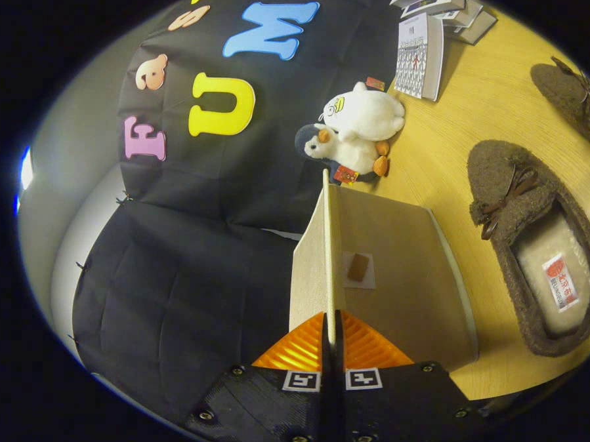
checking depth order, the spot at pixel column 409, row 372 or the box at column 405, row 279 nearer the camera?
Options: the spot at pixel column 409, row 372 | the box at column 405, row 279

the spot at pixel column 409, row 372

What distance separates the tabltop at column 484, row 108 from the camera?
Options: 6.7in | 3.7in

6.7in

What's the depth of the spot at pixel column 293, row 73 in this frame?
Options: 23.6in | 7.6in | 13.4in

23.6in

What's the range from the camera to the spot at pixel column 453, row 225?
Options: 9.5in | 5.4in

9.5in

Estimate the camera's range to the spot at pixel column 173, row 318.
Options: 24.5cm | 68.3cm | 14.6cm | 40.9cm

68.3cm

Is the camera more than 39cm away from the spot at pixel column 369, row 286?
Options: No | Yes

No

